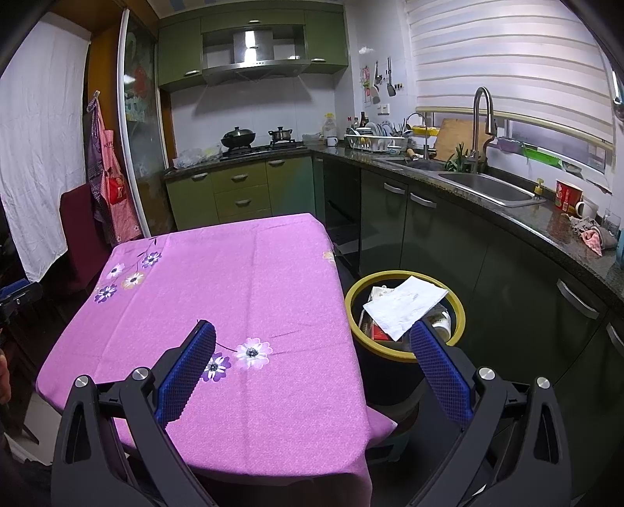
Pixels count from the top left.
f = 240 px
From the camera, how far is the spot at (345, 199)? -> 1476 mm.
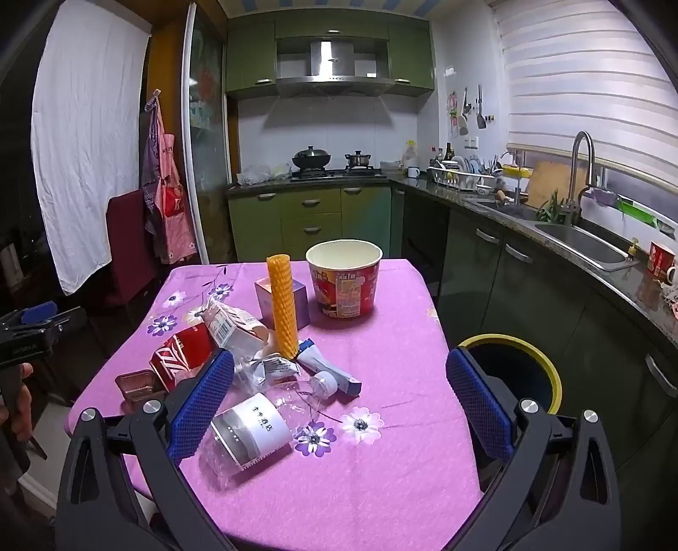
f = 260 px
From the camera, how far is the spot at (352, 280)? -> 413 mm.
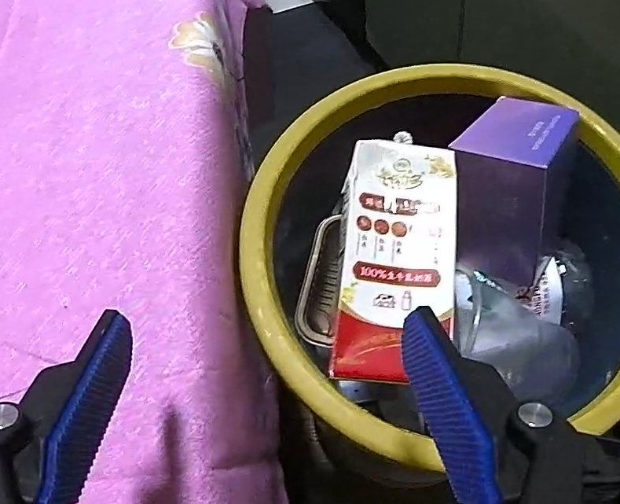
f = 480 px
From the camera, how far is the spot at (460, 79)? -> 275 mm.
